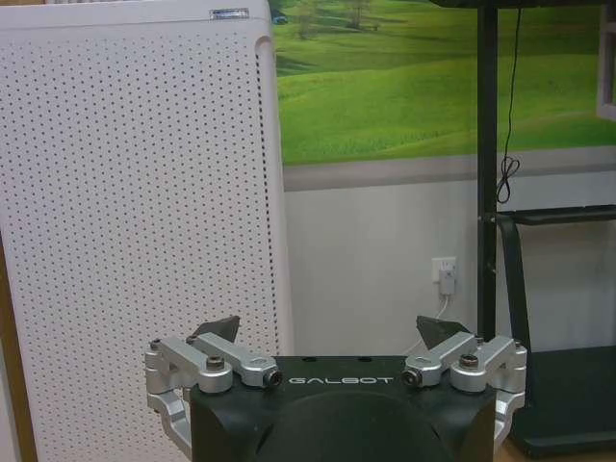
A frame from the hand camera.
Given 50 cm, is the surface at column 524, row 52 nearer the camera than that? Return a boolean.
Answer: False
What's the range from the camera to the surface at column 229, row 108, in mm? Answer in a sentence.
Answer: Looking through the camera, the surface at column 229, row 108 is about 711 mm away.
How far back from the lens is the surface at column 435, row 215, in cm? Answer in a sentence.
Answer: From the viewpoint of this photo, the surface at column 435, row 215 is 127.6 cm away.
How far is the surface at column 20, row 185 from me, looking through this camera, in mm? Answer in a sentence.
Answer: In this image, the depth of the surface at column 20, row 185 is roughly 720 mm.
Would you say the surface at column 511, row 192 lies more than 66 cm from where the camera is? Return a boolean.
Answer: True
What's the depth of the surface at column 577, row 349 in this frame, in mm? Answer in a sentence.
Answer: The surface at column 577, row 349 sits 1301 mm from the camera.
